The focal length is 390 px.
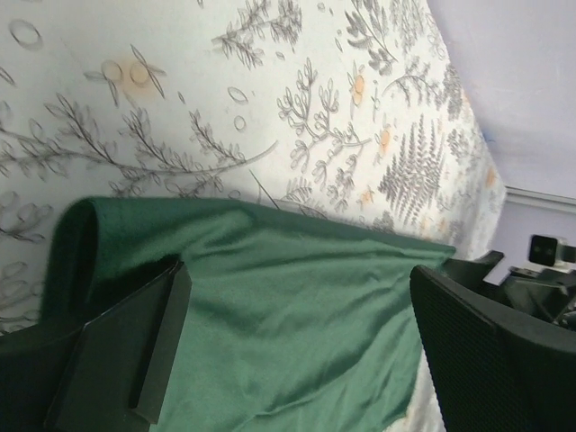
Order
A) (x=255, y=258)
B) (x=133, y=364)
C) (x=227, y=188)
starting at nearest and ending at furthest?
(x=133, y=364) < (x=227, y=188) < (x=255, y=258)

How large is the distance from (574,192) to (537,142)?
0.316 m

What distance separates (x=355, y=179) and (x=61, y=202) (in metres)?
0.180

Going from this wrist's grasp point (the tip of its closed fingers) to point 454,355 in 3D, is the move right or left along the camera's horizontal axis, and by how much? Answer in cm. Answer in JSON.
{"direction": "right", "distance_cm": 4.2}

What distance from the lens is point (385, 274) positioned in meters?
0.333

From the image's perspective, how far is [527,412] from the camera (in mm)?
69

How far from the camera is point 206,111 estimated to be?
14.8cm

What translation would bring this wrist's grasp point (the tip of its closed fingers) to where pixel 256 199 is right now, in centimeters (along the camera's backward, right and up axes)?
(-3.3, -1.8, 2.8)

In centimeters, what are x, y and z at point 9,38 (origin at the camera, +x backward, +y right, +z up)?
(-9.7, -6.8, 4.4)

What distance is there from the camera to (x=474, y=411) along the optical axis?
9.0 cm

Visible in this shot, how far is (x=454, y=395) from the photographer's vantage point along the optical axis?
10.3 centimetres

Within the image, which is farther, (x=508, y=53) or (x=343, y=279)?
(x=508, y=53)

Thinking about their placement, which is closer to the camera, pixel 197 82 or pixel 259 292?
pixel 197 82

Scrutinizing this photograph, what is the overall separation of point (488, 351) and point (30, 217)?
123mm

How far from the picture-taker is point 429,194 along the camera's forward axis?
0.392 m

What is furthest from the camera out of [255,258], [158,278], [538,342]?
[255,258]

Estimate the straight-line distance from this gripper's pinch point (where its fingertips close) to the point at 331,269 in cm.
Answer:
10.7

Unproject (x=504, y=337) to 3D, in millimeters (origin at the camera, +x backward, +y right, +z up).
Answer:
(-77, 45, -25)

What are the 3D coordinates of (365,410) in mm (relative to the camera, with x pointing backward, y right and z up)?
(-382, 78, -196)

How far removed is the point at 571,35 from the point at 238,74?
26.5 cm

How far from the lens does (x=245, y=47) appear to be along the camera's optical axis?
156mm

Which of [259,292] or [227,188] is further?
[259,292]

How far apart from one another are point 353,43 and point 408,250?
0.208 meters

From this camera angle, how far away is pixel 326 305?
10.32 inches

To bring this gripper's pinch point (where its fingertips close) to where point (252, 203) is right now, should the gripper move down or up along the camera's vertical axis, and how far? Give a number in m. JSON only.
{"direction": "up", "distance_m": 0.026}

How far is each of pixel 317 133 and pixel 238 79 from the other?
0.064 meters

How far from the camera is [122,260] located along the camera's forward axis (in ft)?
0.427
